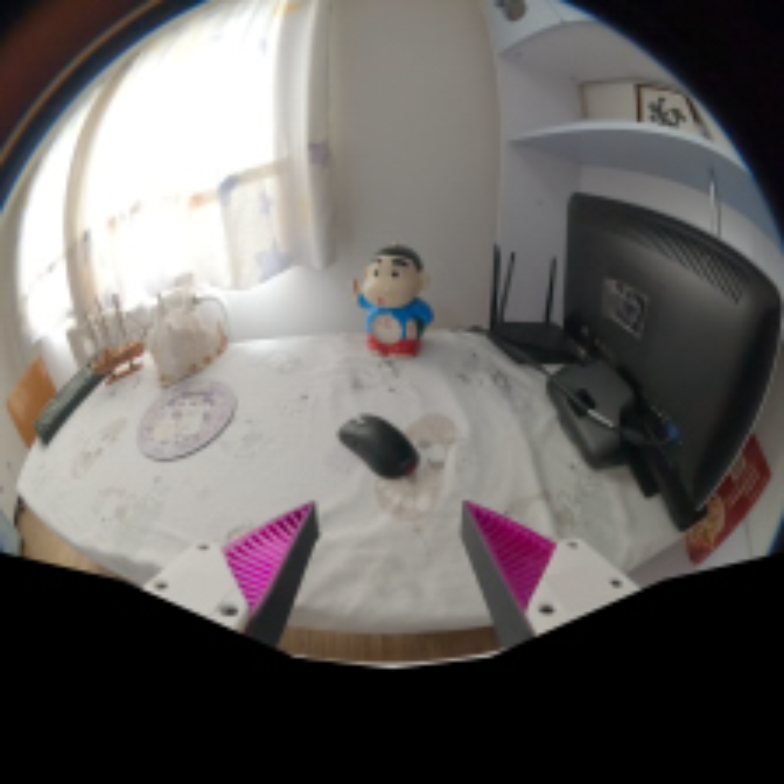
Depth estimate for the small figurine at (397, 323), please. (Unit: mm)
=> Looks like 582 mm.
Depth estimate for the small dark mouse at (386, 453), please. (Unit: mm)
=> Looks like 398 mm.
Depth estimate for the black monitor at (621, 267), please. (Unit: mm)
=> Looks like 320 mm.
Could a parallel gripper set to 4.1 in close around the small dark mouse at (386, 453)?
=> yes
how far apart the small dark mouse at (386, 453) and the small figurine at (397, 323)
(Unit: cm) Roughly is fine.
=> The distance is about 28 cm.
